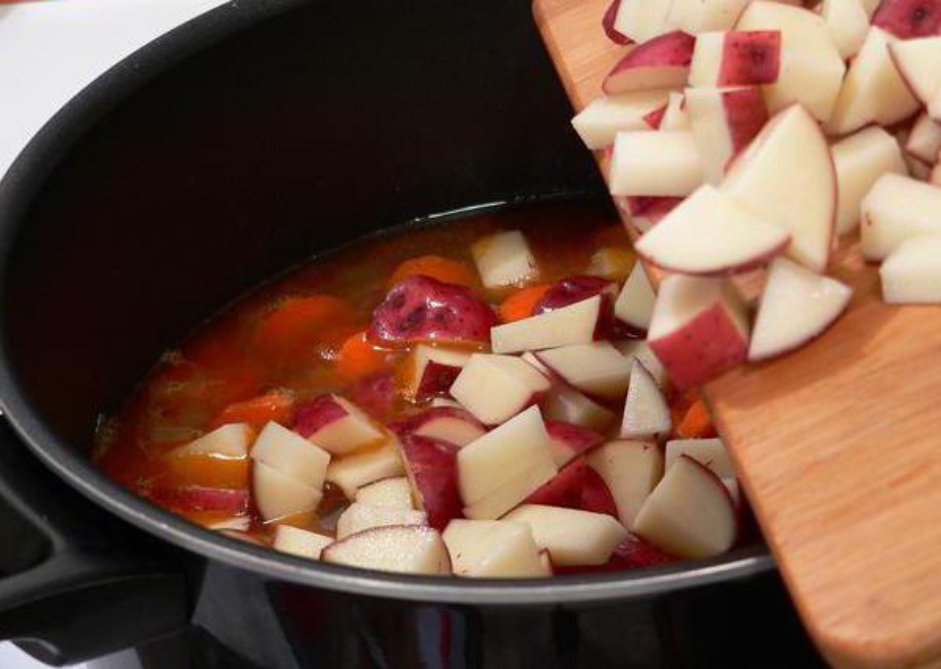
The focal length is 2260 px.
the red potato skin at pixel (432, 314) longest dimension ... 3.5 cm.
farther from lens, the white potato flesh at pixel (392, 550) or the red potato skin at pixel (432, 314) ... The red potato skin.
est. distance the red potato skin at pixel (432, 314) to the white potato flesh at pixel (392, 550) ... 13.4 cm.
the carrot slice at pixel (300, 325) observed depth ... 66.6 cm.
